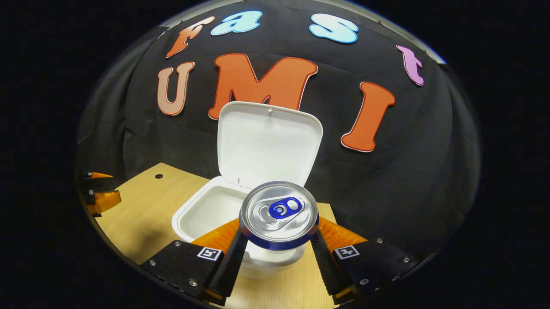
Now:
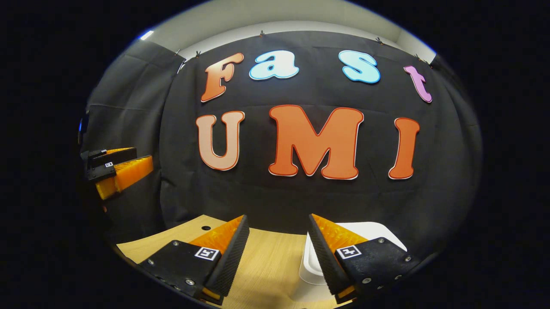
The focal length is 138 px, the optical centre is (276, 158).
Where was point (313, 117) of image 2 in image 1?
[258, 64]
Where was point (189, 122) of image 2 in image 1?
[154, 76]
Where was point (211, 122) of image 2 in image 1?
[168, 74]
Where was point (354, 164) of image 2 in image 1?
hidden
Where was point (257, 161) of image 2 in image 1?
[200, 106]
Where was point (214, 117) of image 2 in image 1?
[171, 69]
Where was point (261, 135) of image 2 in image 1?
[205, 81]
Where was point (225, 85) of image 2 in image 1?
[188, 42]
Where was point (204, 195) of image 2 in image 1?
[159, 143]
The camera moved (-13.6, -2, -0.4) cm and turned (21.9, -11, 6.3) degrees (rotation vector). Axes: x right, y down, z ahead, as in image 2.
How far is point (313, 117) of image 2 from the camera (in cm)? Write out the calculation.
In image 1: (258, 64)
Lens distortion: too large to triangulate
Depth ≈ 44.8 cm
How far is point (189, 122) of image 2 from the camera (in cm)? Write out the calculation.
In image 1: (154, 76)
Lens distortion: too large to triangulate
Depth ≈ 64.5 cm
